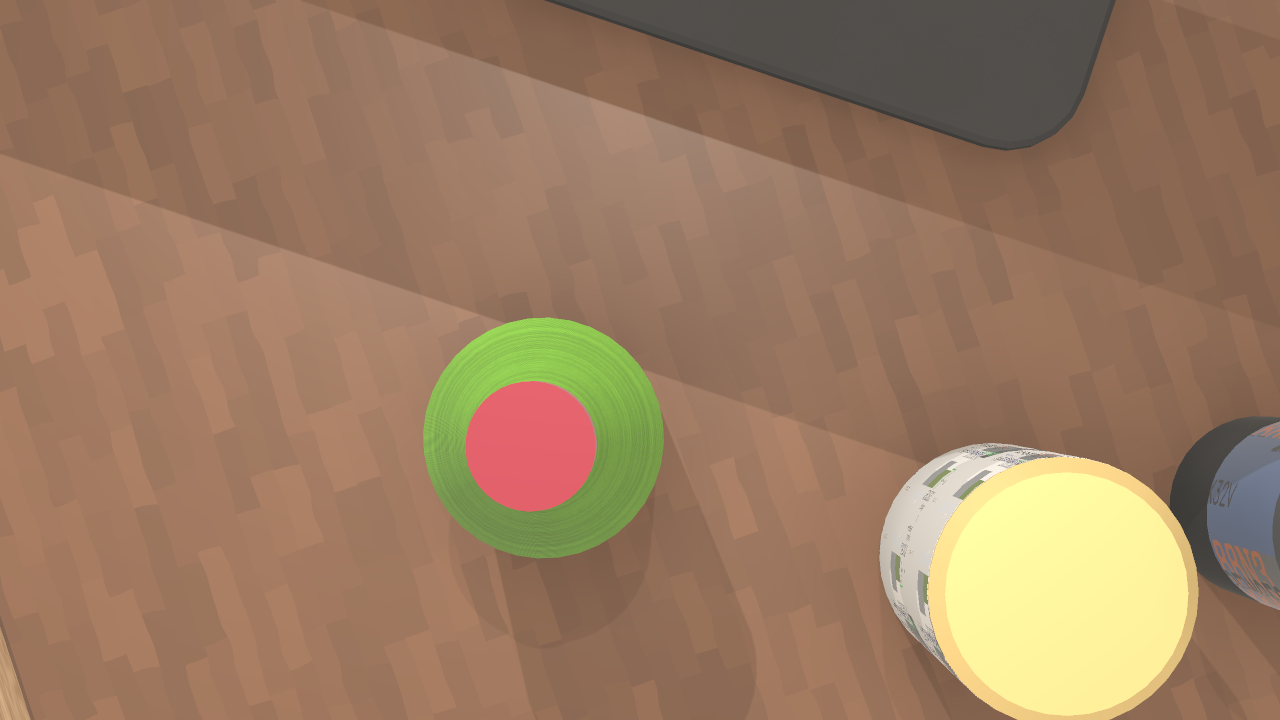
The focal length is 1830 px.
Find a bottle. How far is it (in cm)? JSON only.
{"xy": [543, 437], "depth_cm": 42.0}
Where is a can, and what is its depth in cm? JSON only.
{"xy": [1041, 580], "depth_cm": 49.5}
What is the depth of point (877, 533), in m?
0.605
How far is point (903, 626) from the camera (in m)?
0.605
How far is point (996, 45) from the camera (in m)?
0.597
